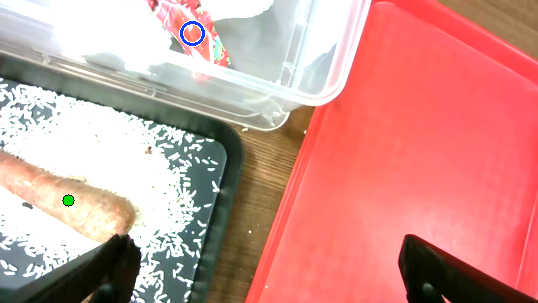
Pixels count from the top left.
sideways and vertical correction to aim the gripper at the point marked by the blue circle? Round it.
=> 6 cm to the left / 6 cm up
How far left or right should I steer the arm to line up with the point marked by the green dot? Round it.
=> 14 cm to the left
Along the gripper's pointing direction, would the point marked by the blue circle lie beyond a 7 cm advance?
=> yes
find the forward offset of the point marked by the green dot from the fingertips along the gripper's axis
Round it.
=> about 8 cm
